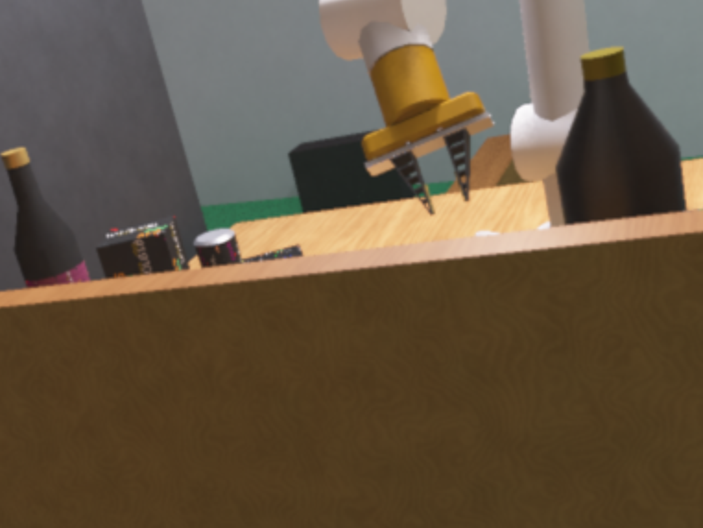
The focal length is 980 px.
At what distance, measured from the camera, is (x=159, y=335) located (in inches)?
15.12

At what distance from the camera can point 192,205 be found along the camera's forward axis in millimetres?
1794

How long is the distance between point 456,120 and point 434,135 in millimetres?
26

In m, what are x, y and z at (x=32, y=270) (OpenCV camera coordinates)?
(-0.382, 0.007, 1.143)

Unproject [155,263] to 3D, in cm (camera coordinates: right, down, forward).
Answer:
(-21.0, -0.1, 104.0)

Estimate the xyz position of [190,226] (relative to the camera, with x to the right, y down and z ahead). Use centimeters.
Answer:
(-29.4, -7.0, 178.0)

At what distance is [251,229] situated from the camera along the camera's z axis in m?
1.729

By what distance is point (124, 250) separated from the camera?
1.035 m

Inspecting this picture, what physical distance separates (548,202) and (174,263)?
0.465m

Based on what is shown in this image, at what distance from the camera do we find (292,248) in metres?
1.520

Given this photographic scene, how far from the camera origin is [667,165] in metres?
0.729

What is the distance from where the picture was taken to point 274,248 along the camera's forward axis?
5.208 feet

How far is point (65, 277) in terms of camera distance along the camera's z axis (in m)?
1.152

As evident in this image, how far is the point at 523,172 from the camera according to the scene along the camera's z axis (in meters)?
1.207
